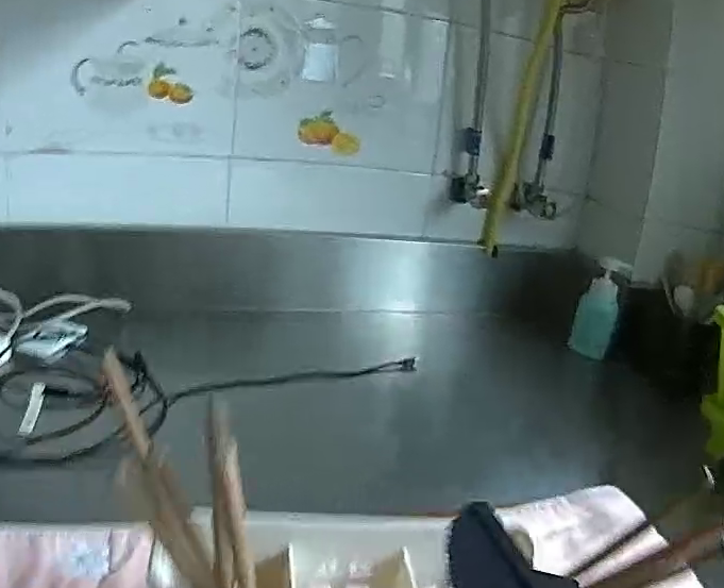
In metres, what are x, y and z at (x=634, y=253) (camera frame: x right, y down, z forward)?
(0.473, -0.072, 1.062)

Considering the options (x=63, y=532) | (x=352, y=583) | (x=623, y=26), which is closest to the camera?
(x=352, y=583)

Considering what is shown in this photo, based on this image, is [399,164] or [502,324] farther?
[502,324]

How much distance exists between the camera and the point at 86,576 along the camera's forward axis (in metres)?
0.41

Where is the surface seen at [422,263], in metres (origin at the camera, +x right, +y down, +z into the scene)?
(0.102, -0.051, 1.089)

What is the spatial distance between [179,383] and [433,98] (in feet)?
1.96

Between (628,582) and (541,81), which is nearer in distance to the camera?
(628,582)

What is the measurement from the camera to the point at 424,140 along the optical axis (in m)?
1.04

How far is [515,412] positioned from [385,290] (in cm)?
34.5

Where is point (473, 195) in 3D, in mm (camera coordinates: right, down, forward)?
(188, -162, 1070)

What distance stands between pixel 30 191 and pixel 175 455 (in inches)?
19.52

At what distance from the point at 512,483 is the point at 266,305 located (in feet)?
1.66

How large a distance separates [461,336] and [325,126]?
389 mm

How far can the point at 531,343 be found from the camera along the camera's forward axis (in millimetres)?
1062

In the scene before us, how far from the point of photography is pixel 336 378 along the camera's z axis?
0.83 metres

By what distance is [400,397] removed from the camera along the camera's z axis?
0.81m

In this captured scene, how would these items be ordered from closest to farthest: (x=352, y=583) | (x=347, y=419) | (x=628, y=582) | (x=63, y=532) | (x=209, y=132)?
1. (x=628, y=582)
2. (x=352, y=583)
3. (x=63, y=532)
4. (x=347, y=419)
5. (x=209, y=132)

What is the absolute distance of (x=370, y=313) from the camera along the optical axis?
107.1 centimetres

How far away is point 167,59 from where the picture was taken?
2.827 feet

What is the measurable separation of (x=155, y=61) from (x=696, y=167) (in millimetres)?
906

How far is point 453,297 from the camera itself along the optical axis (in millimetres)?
1129

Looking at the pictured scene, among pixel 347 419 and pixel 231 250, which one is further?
pixel 231 250

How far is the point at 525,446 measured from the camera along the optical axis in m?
0.74
